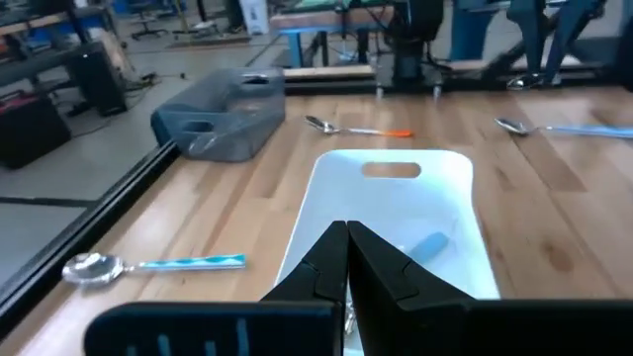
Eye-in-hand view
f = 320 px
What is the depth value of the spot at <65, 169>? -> 228.9 centimeters
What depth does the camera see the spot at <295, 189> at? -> 40.9 centimeters
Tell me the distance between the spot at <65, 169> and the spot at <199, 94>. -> 236.9 centimeters
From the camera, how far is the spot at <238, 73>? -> 62.6 centimeters
